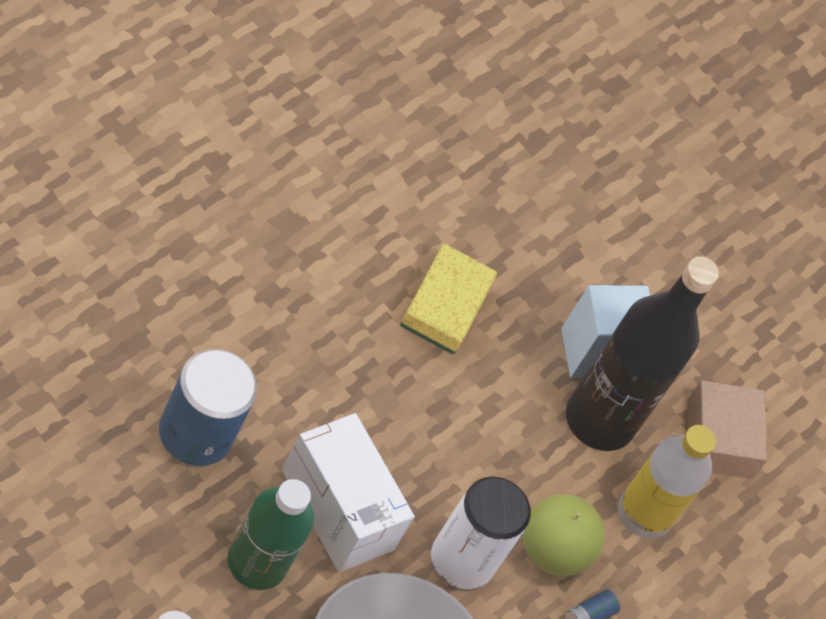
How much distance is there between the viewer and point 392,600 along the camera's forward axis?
124.08 inches

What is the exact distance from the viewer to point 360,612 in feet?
10.299

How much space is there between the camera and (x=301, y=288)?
3.311 metres

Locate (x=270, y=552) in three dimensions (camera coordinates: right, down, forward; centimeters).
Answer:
(-13.2, 22.6, 306.2)

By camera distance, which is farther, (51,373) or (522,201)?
(522,201)

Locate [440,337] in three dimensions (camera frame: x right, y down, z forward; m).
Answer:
(0.027, 0.028, 3.306)

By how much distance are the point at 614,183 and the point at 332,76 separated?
31.9 centimetres

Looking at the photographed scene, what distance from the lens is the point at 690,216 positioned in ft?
11.443

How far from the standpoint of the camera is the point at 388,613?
3150 millimetres

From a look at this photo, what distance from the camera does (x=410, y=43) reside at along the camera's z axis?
3.499 metres

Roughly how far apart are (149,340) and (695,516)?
57.5 centimetres

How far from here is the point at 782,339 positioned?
11.292 feet

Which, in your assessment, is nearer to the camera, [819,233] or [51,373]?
[51,373]

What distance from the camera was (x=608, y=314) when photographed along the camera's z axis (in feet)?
10.777

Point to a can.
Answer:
[481,533]

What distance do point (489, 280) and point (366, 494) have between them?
321 mm

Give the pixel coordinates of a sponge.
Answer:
(448, 299)

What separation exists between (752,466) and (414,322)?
371mm
